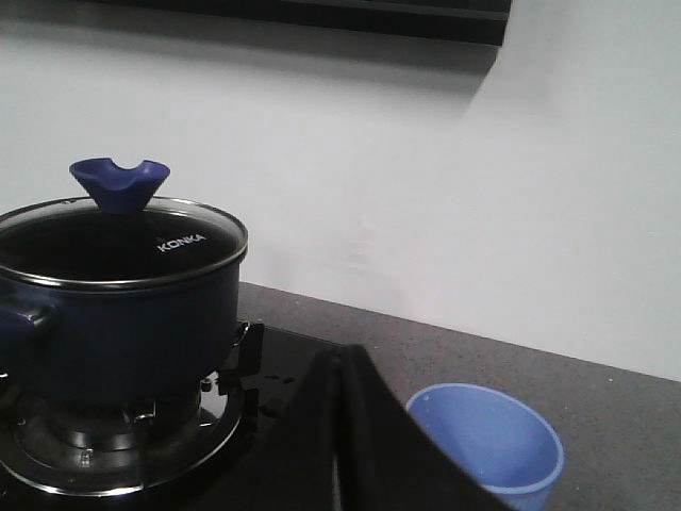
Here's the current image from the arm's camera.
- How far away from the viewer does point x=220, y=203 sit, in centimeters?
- Close to 64.4 centimeters.
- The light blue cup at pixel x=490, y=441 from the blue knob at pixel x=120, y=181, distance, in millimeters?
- Approximately 283 millimeters.
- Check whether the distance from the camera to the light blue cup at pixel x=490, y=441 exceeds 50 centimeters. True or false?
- false
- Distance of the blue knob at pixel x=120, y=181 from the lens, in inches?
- I'd estimate 13.5 inches.
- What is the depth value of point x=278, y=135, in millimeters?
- Estimated at 595 millimeters.
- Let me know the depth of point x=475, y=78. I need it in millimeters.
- Maybe 514 millimeters.
